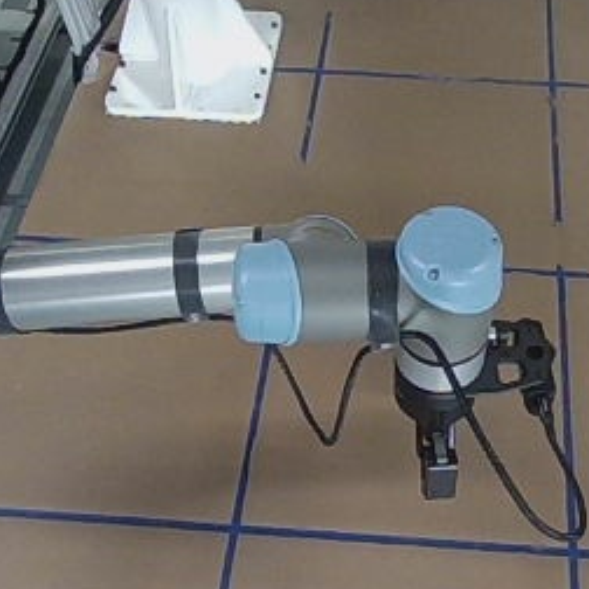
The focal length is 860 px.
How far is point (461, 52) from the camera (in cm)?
151.4
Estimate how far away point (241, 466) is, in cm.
106.9
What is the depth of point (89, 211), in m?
1.301
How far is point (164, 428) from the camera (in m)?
1.098
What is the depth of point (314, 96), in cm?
144.3
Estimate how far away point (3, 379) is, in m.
1.132
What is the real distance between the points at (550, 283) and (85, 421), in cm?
65.4
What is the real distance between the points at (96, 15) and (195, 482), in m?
0.810
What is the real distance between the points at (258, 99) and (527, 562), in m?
0.844
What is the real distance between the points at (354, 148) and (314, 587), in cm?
69.0
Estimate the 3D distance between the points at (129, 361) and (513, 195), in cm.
60.9
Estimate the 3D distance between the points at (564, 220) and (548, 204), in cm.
3.7
